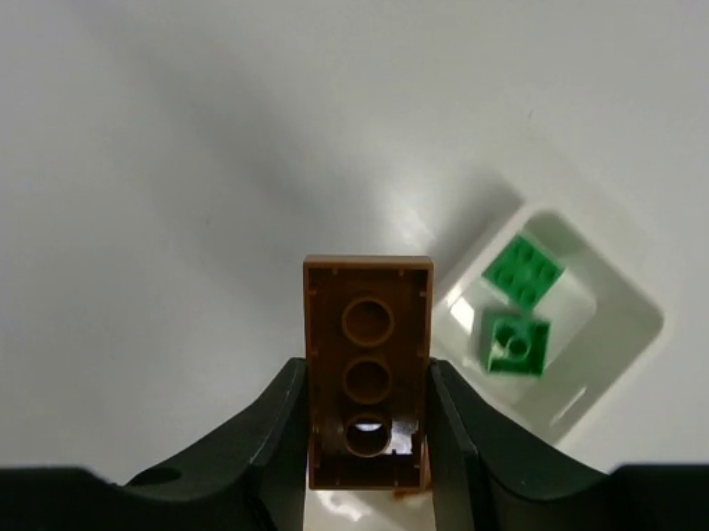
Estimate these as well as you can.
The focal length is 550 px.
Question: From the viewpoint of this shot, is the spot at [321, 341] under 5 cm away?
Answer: No.

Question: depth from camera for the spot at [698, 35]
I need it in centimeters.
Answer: 29.4

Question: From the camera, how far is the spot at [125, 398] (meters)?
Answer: 0.316

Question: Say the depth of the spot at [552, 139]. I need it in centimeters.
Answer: 30.0

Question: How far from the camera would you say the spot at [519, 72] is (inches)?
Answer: 11.6

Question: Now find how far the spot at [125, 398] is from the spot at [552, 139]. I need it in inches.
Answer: 11.1

